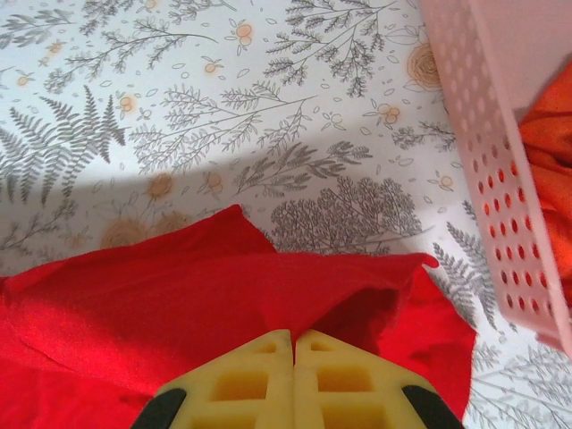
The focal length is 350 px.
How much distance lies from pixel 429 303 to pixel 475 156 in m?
0.10

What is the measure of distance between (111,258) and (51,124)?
152 mm

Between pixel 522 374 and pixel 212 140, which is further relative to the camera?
pixel 212 140

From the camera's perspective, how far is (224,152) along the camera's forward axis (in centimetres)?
27.9

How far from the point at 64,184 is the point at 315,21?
0.25 metres

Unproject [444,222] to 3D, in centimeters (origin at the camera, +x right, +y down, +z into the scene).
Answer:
(11.2, 0.6, 24.9)

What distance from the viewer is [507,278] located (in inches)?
8.38

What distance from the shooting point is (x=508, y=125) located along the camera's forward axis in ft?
0.57

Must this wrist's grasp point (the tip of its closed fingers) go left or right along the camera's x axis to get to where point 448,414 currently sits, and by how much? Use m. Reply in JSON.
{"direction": "right", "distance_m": 0.024}

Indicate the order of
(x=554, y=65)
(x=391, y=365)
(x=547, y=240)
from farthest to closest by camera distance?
1. (x=554, y=65)
2. (x=547, y=240)
3. (x=391, y=365)

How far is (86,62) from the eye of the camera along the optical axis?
1.014 feet

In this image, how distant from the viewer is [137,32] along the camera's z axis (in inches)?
12.10

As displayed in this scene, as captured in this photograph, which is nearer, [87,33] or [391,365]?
[391,365]

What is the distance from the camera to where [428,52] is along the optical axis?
27.1cm

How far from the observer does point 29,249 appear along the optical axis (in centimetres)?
28.6

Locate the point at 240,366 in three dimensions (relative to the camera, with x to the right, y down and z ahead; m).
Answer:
(-0.010, 0.031, 0.072)

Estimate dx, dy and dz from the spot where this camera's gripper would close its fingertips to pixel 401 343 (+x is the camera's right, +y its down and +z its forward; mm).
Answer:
(72, 48, 130)

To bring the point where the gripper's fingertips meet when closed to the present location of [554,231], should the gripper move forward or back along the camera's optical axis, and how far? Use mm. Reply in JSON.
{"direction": "forward", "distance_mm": 90}

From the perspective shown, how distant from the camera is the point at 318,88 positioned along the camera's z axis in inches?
10.92

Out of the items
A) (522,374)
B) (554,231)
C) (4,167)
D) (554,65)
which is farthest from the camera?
(4,167)

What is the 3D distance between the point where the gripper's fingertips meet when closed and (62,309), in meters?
0.17

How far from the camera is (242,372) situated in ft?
0.23

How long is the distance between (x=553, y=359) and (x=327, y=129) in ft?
0.72

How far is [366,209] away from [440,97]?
10.3cm

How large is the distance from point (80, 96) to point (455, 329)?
0.35 meters

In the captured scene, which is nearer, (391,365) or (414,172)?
(391,365)

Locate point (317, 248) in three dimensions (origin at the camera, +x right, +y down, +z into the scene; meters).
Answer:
(0.021, 0.025, 0.257)
